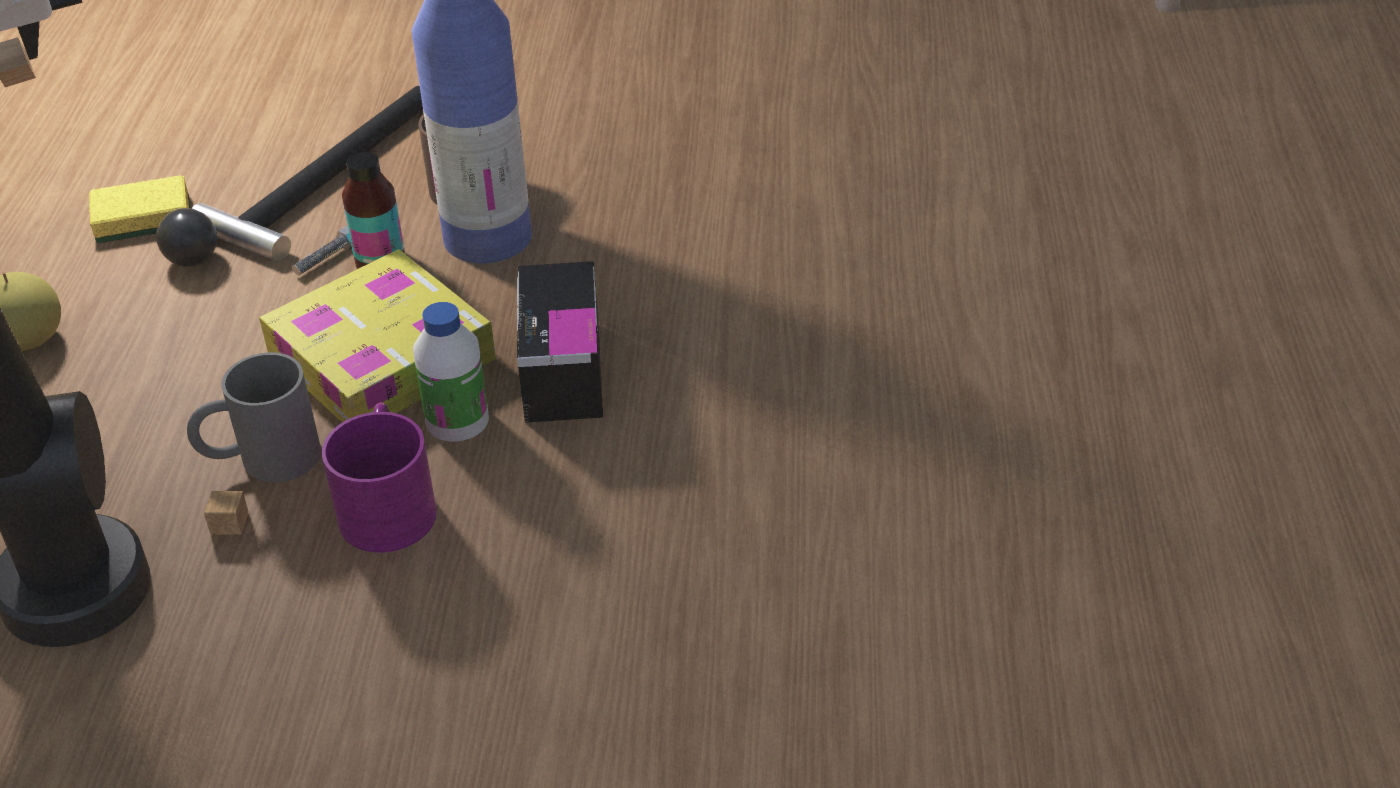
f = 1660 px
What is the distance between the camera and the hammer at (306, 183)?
~1.69m

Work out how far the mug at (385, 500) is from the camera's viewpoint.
~1.30m

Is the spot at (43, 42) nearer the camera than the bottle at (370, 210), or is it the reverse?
the bottle at (370, 210)

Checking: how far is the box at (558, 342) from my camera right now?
~1.41m

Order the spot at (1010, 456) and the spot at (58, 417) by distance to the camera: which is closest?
the spot at (58, 417)

